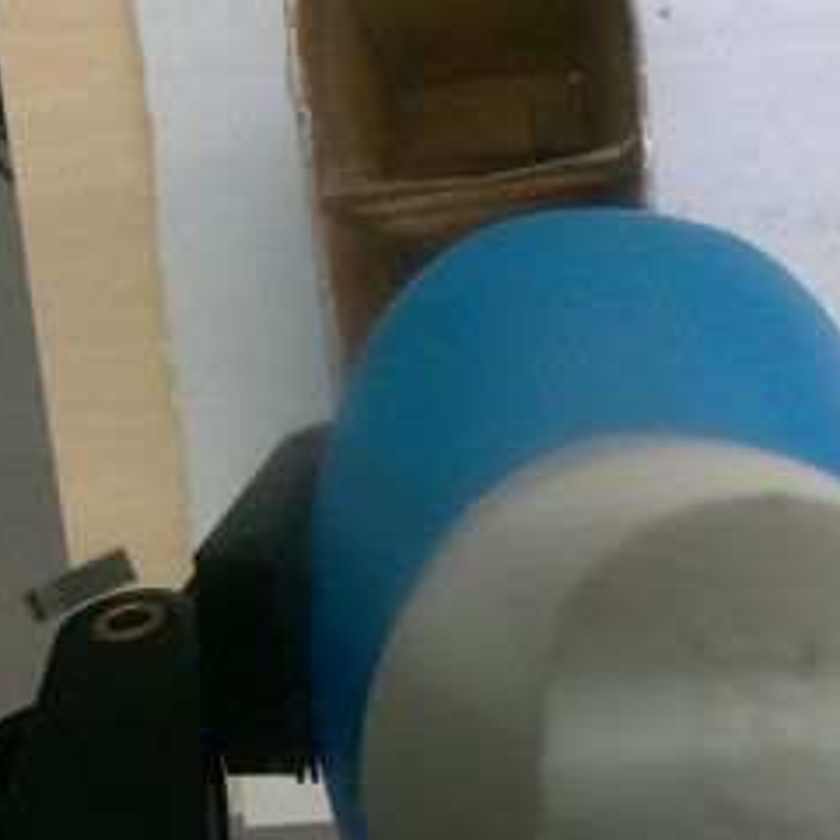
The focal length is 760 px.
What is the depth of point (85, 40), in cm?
42.0
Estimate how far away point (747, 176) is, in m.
0.392
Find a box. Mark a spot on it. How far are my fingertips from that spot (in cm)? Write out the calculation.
Where the fingertips would meet: pixel (559, 471), depth ≈ 11.4 cm
Box: pixel (463, 96), depth ≈ 39.1 cm
Ahead = object depth - fingertip depth = 39.1 - 11.4 = 27.7 cm
Right of the fingertips ≈ -2.5 cm
Down from the fingertips ≈ -17.5 cm
Straight-line distance = sqrt(ahead^2 + right^2 + down^2) = sqrt(27.7^2 + (-2.5)^2 + (-17.5)^2) = 32.9 cm
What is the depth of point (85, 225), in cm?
42.7
